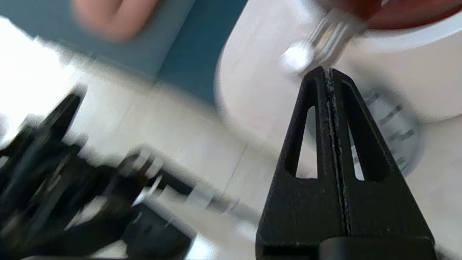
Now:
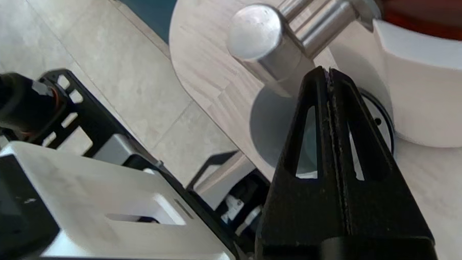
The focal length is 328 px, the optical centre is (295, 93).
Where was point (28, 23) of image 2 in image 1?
[86, 127]
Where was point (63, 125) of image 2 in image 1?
[151, 191]
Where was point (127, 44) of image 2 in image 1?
[173, 122]
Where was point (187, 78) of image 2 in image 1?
[243, 124]
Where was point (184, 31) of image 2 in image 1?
[230, 89]
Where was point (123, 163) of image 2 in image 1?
[205, 208]
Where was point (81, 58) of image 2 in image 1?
[136, 145]
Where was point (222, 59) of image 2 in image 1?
[266, 101]
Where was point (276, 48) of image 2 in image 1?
[310, 64]
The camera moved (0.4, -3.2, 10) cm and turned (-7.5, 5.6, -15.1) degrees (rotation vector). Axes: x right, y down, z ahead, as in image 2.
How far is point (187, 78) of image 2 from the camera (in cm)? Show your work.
Same point in image 1: (243, 124)
Lens distortion: small
Without the rotation = (243, 124) rotated by (7.5, -5.6, 15.1) degrees = (209, 62)
Disparity in x = 209 - 187 = 22 px
Pixels from centre = 209 - 295 = -86 px
Depth = (focal length * move right - pixels from centre * move ahead) / disparity = (328 * 0.4 - (-86) * 10) / 22 = (131.2 - (-860)) / 22 = 991.2 / 22 = 45.1 cm
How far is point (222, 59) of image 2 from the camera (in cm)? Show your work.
Same point in image 1: (266, 101)
Lens distortion: small
Without the rotation = (266, 101) rotated by (7.5, -5.6, 15.1) degrees = (238, 46)
Disparity in x = 238 - 222 = 16 px
Pixels from centre = 238 - 295 = -57 px
Depth = (focal length * move right - pixels from centre * move ahead) / disparity = (328 * 0.4 - (-57) * 10) / 16 = (131.2 - (-570)) / 16 = 701.2 / 16 = 43.8 cm
